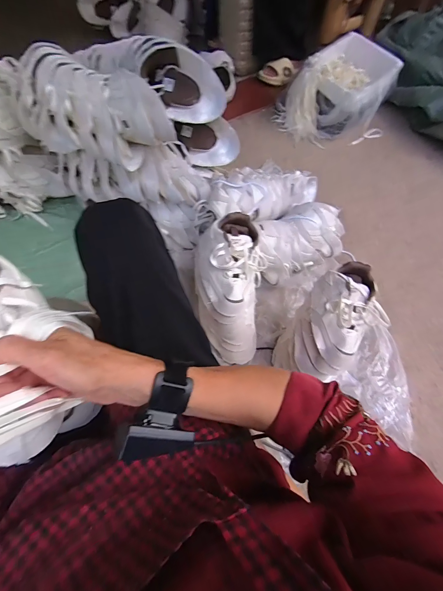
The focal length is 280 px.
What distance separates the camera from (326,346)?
0.574m

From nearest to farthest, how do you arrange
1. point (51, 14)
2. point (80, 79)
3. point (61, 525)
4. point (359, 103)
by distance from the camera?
1. point (61, 525)
2. point (80, 79)
3. point (359, 103)
4. point (51, 14)

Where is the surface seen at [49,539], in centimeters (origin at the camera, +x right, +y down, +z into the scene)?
(-13.4, 19.0, 22.6)

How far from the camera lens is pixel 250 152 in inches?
42.64

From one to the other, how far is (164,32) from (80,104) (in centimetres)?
86.8

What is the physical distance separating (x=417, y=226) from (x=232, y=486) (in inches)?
39.48

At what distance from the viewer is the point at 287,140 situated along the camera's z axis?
1.040 meters

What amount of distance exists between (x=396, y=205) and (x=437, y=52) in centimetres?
79.9

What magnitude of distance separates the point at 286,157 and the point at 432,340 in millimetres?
798

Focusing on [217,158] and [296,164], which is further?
[296,164]

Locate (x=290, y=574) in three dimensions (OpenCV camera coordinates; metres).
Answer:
(0.038, 0.152, 0.153)

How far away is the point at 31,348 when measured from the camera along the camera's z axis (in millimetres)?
219

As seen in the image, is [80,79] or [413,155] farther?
[413,155]

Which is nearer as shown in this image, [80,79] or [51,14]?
[80,79]

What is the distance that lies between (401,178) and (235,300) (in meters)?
0.878

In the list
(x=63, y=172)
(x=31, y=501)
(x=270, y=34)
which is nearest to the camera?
(x=31, y=501)

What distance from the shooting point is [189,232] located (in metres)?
0.777

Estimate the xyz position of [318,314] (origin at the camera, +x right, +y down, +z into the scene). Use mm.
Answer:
(209, 39, 582)

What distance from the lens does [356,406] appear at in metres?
0.284

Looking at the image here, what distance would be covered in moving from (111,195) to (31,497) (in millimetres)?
627

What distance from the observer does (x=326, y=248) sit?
0.777 metres

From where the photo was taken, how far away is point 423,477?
0.218 m

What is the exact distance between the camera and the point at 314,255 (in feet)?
2.401
